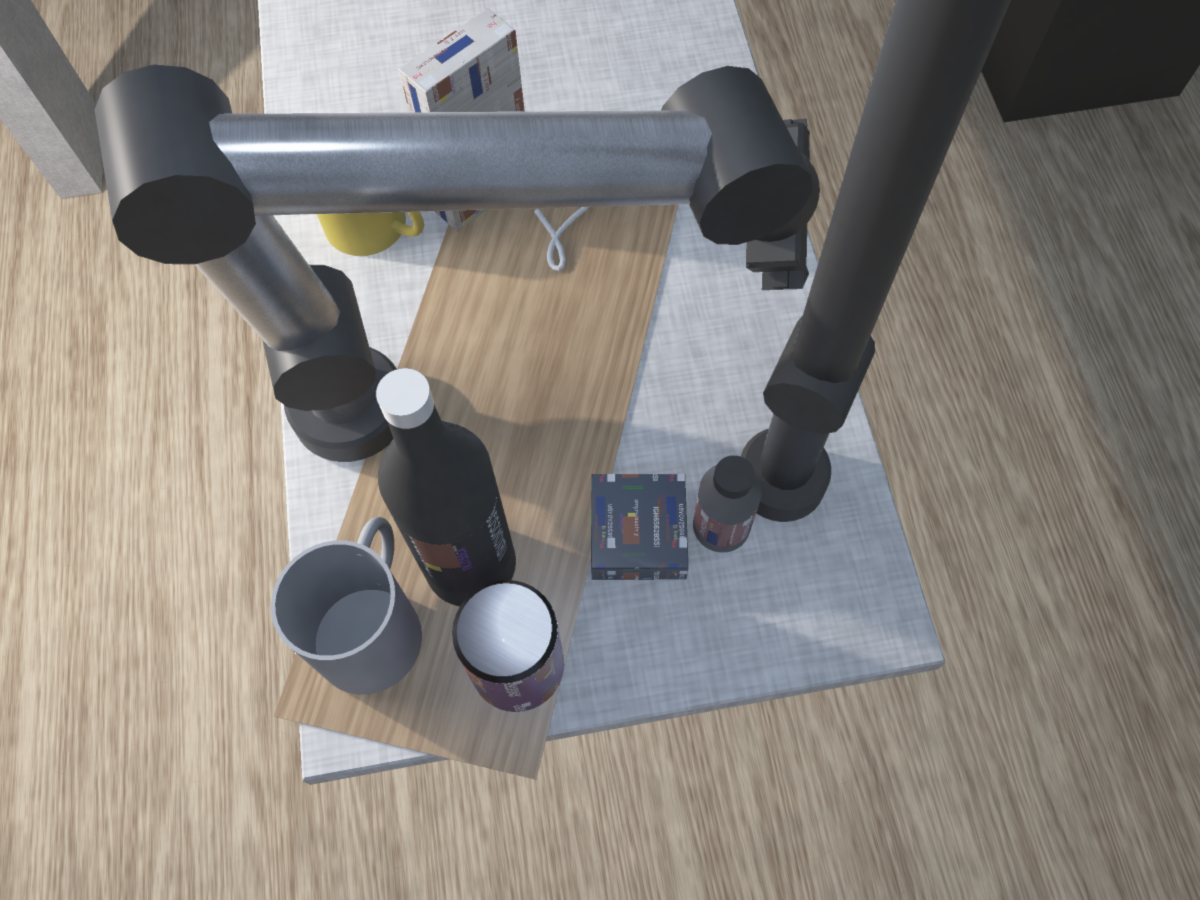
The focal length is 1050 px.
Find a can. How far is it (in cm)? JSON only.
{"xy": [509, 645], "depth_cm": 73.0}
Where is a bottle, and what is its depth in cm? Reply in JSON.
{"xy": [441, 492], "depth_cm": 66.8}
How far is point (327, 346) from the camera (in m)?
0.773
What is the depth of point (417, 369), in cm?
94.8
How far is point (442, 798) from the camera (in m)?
1.582
